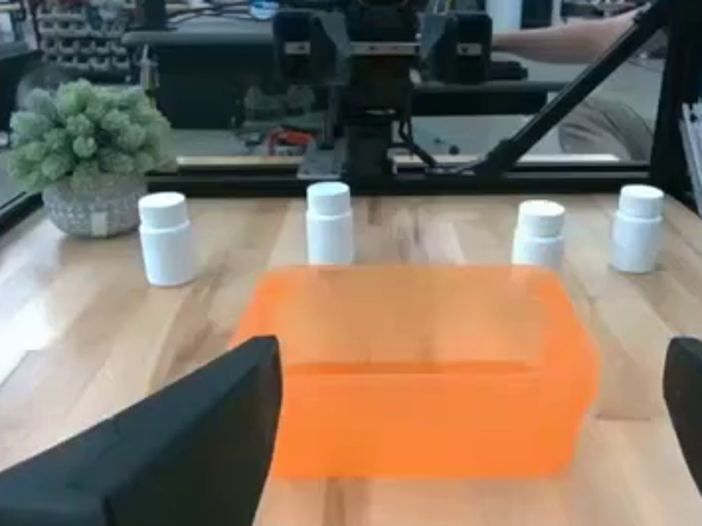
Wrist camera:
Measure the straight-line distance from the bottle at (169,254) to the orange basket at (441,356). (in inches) Approximately 10 inches.
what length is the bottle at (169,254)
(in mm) Somewhere around 78 millimeters.
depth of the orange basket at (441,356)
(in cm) The camera is 45 centimeters from the orange basket at (441,356).
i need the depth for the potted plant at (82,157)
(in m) It's 0.61 meters away.
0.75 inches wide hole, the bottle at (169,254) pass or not No.
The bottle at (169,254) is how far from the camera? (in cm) 55 centimeters from the camera.
